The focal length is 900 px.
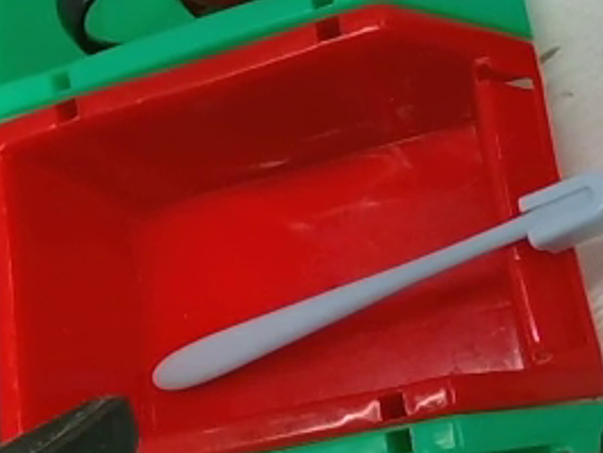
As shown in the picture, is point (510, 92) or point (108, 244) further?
point (108, 244)

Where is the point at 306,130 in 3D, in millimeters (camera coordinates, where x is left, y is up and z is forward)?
(-2, 33, 319)

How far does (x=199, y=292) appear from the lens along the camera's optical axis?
35.0 cm

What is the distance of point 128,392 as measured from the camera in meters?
0.33

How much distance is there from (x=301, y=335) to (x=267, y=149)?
2.67 inches

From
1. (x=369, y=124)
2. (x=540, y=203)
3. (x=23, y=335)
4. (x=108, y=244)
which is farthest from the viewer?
(x=108, y=244)

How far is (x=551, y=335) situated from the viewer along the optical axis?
262 millimetres

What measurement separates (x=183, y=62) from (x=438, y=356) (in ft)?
0.42

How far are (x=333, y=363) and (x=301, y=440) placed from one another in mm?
82

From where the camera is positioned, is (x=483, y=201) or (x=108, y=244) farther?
(x=108, y=244)

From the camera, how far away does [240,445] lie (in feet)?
0.81

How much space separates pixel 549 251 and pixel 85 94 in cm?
15.3

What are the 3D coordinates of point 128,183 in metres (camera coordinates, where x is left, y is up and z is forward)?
(0.062, 0.015, 0.337)

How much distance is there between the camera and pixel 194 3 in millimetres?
307

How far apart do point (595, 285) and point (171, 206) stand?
16.5 cm

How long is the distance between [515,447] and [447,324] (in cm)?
7.8

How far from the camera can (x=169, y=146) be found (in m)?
0.32

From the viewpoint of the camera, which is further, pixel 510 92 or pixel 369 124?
pixel 369 124

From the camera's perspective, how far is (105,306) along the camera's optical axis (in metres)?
0.33

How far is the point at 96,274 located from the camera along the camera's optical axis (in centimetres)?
33.0

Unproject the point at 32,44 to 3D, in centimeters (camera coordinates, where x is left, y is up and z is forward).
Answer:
(9.2, 6.2, 32.7)

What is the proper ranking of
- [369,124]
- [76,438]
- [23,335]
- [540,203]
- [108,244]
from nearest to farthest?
1. [76,438]
2. [540,203]
3. [23,335]
4. [369,124]
5. [108,244]

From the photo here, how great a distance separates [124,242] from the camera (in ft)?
1.16
